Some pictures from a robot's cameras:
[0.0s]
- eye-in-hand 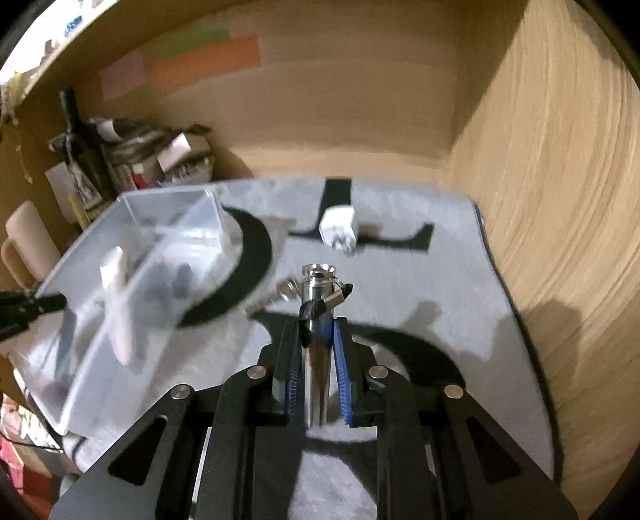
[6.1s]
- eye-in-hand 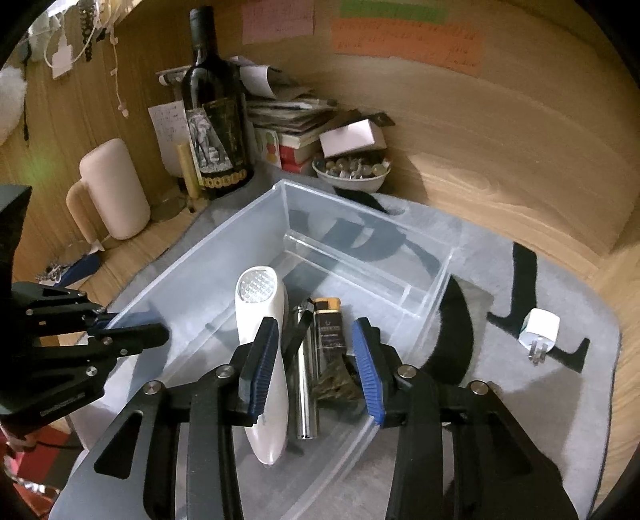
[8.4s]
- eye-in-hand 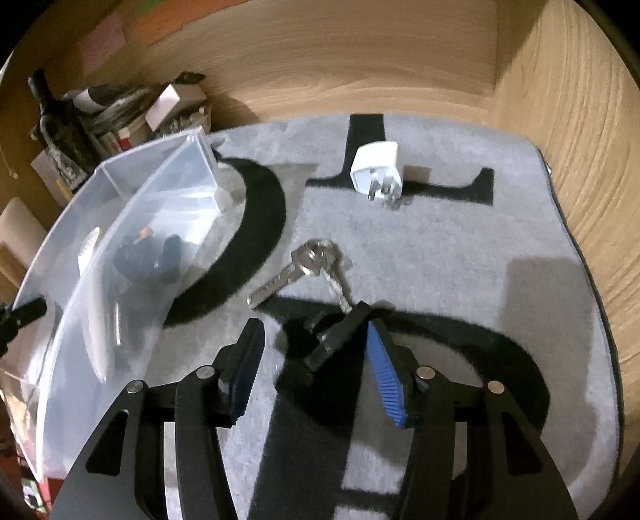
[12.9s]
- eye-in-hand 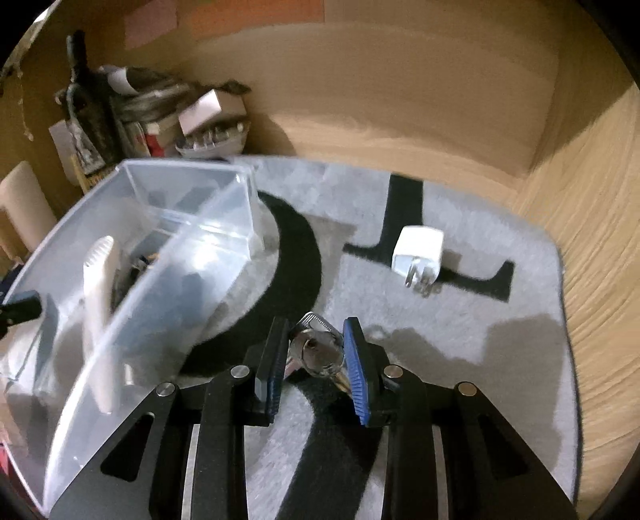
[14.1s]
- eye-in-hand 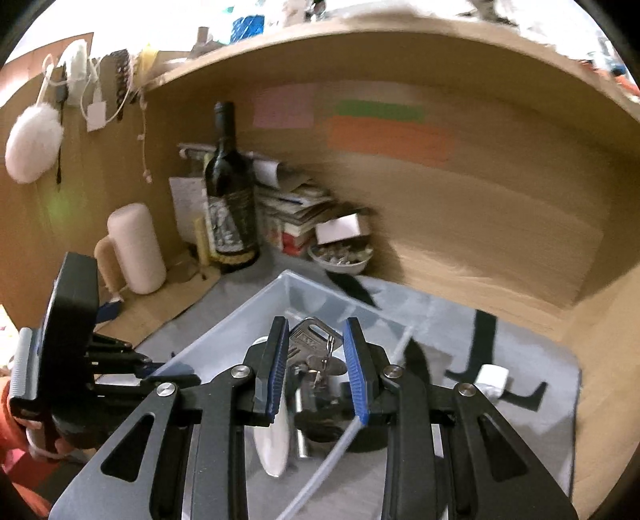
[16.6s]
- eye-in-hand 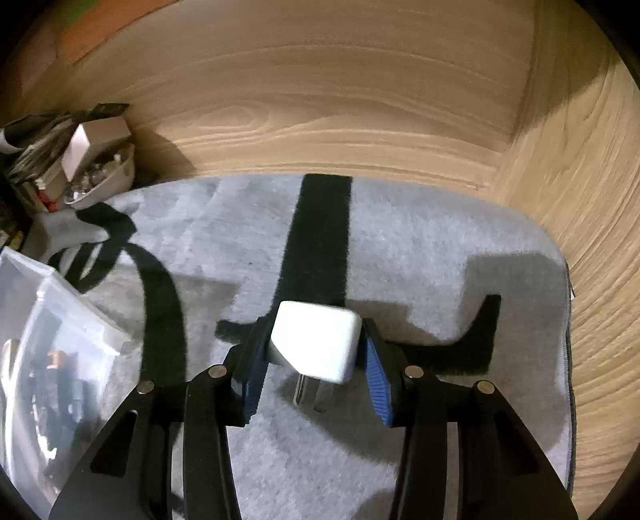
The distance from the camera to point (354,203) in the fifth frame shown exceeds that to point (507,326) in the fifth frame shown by 14 cm.
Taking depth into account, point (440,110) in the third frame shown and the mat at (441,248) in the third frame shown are 27 cm apart.
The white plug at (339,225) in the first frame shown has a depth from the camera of 25 cm.
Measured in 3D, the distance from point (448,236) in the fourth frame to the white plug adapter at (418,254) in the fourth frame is 8 cm.
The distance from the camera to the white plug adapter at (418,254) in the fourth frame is 17 cm.
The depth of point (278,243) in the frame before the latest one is 42 cm.
